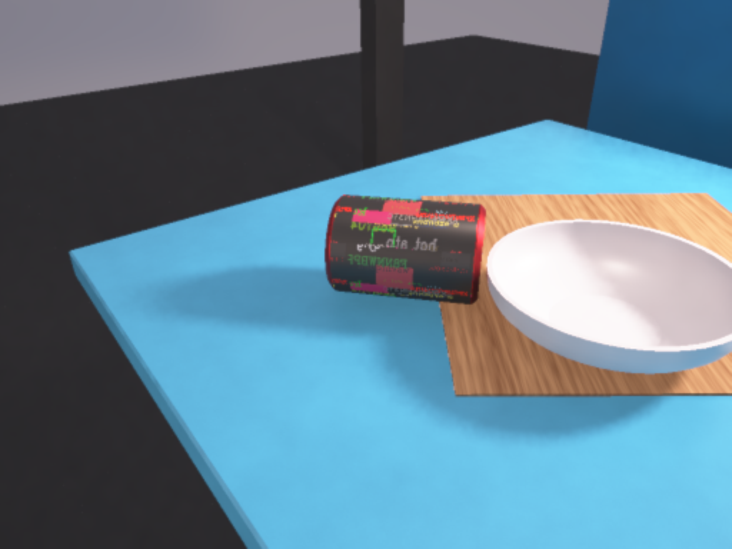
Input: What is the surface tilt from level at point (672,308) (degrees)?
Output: Around 24°
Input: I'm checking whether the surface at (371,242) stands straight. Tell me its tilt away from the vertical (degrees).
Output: Around 31°
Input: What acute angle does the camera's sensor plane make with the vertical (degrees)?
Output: Around 30°
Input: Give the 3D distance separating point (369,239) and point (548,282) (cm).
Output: Around 15 centimetres
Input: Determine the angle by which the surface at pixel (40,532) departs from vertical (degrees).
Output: Around 90°
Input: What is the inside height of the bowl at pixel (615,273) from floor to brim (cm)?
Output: Around 4 centimetres
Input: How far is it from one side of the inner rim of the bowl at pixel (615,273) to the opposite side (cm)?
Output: Around 16 centimetres
